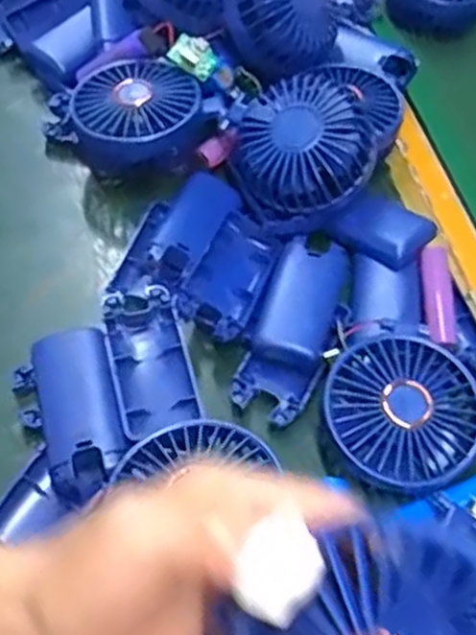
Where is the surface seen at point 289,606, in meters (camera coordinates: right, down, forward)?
(0.013, 0.076, 0.194)

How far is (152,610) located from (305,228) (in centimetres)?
31.0

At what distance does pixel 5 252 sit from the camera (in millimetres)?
508

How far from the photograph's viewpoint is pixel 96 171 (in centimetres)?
54.6

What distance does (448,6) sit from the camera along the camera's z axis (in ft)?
2.117

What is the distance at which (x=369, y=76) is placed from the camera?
0.553 m

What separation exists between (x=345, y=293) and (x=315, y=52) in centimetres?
20.5

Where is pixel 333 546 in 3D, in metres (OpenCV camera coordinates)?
(0.026, 0.063, 0.205)

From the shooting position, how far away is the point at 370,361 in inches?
16.74

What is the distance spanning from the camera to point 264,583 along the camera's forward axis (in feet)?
0.638

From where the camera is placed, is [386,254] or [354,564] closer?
[354,564]

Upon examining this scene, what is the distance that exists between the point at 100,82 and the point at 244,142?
0.114 metres

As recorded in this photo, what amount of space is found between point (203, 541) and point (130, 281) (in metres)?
0.311

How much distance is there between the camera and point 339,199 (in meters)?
0.485

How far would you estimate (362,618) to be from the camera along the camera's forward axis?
0.194 m

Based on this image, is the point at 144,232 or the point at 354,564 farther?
the point at 144,232

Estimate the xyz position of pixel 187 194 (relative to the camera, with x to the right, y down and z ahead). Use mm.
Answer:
(-35, -85, 515)

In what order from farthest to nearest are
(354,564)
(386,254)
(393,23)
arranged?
(393,23) → (386,254) → (354,564)

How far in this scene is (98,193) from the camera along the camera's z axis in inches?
21.22

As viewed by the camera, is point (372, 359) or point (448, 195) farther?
point (448, 195)

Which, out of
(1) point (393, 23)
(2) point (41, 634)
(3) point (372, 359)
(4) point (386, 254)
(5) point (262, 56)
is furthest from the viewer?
(1) point (393, 23)

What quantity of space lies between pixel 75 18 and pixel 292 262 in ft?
0.962

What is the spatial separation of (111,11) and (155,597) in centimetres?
48.4
